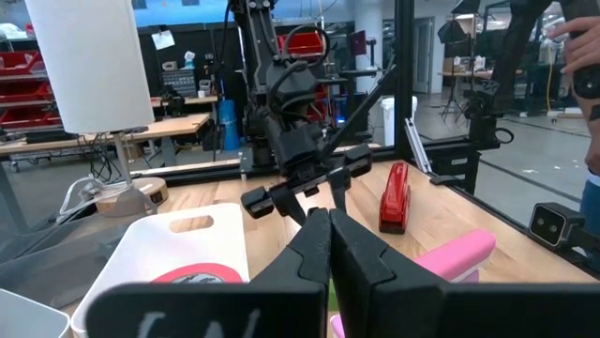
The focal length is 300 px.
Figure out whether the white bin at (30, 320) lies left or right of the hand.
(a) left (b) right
(a)
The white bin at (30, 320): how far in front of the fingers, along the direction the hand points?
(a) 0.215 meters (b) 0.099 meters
(b)
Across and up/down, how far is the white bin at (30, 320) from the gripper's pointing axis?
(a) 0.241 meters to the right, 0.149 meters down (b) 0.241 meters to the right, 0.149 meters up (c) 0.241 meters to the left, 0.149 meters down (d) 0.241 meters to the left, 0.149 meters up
(c)
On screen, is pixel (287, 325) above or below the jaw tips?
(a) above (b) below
(b)
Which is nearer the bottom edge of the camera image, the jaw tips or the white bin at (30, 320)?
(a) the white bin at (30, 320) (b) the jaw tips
(a)
